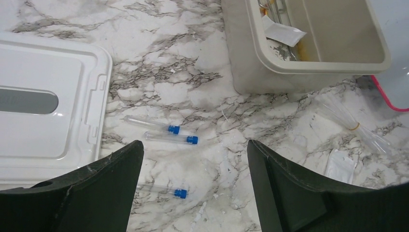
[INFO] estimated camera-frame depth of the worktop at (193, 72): 37.9 centimeters
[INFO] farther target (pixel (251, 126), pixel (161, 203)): pixel (251, 126)
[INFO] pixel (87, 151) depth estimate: 29.3 centimeters
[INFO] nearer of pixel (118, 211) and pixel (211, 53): pixel (118, 211)
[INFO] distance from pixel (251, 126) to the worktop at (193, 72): 14.3 centimeters
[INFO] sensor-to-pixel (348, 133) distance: 42.8 centimeters
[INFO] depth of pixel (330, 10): 38.0 centimeters
